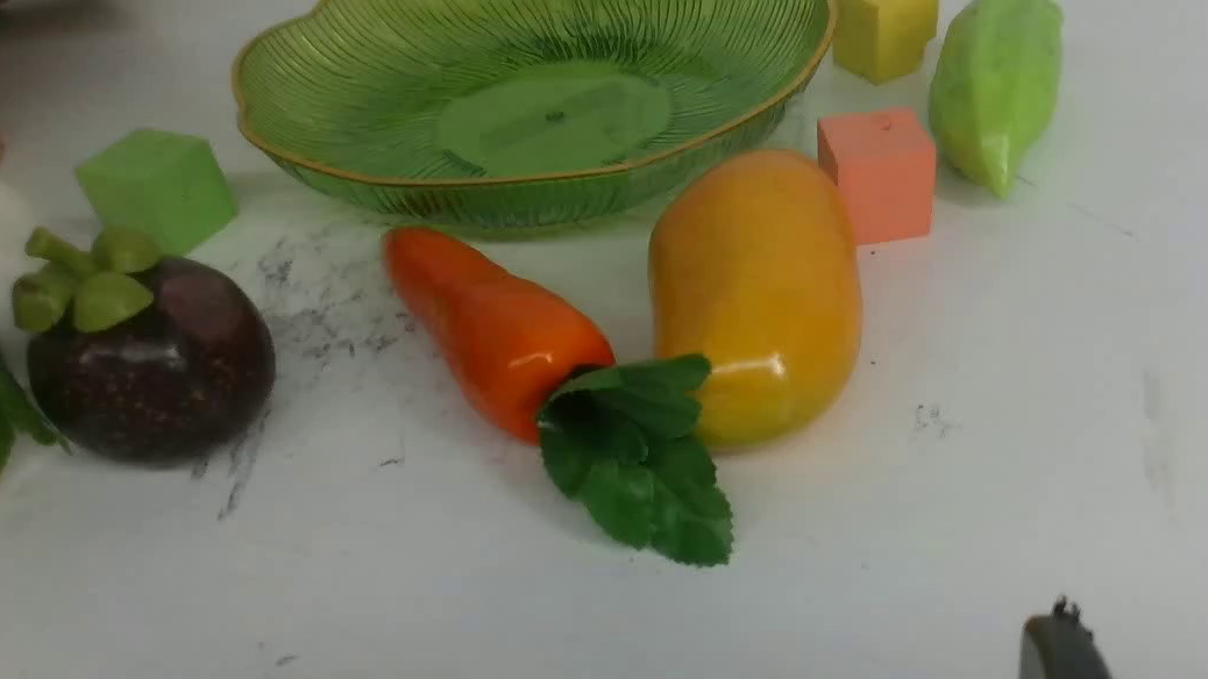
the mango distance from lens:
289 millimeters
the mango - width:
62 millimeters
